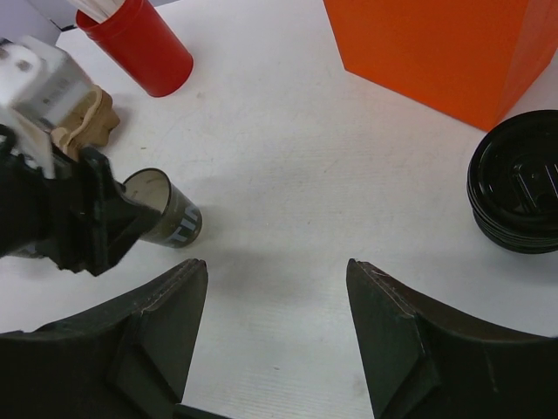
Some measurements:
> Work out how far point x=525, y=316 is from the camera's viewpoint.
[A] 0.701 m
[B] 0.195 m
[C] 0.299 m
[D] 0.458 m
C
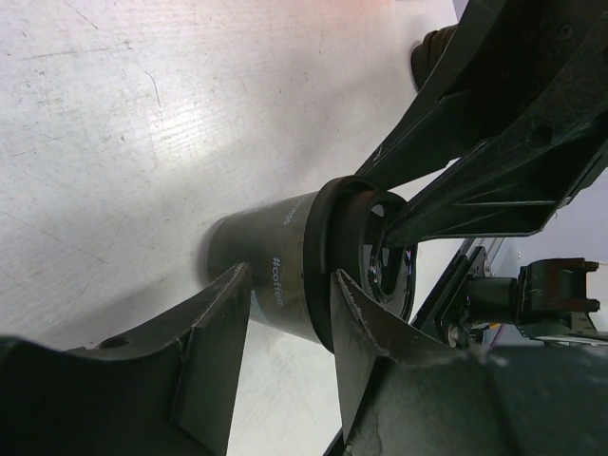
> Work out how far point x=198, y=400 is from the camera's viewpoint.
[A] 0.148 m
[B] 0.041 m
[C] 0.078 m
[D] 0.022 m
C
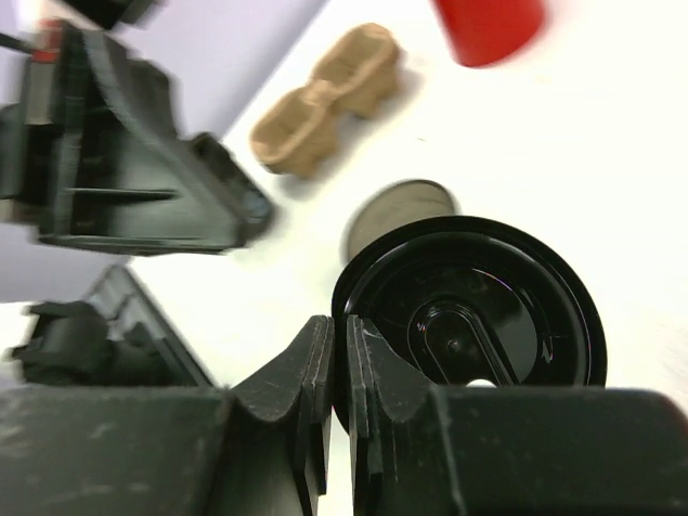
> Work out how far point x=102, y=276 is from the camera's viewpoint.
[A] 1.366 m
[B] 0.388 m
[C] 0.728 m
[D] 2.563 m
C
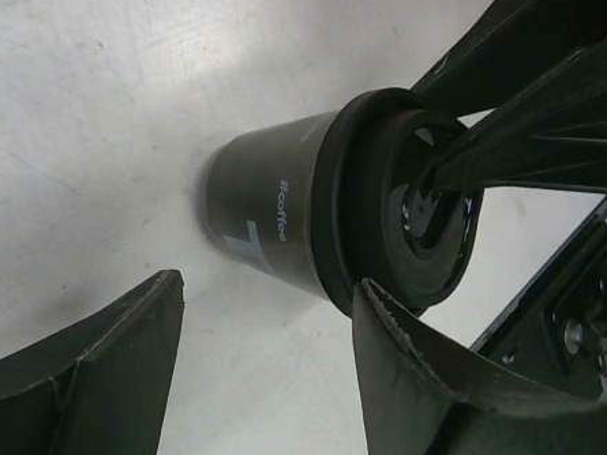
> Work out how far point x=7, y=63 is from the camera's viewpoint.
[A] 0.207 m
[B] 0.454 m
A
